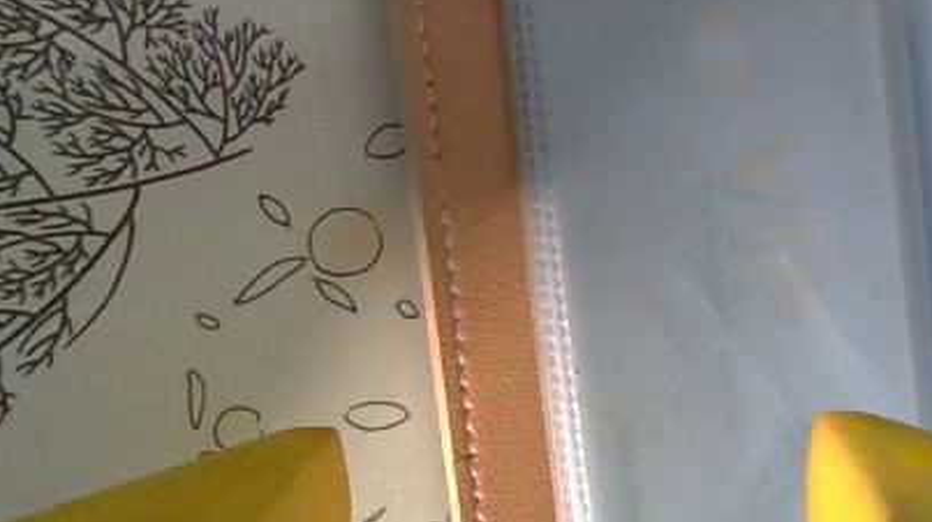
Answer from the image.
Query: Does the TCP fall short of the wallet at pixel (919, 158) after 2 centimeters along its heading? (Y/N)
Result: Y
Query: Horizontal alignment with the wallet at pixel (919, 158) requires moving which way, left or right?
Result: Pretty sure it's right.
